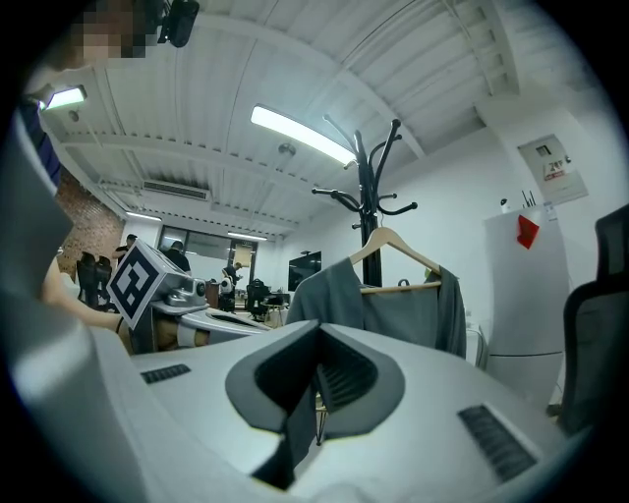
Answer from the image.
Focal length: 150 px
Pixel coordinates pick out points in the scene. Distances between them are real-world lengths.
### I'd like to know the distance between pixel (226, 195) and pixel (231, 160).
About 1.27 m.

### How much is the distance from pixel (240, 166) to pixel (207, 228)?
Around 2.95 m.

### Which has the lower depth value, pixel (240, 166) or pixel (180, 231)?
Pixel (240, 166), I think.

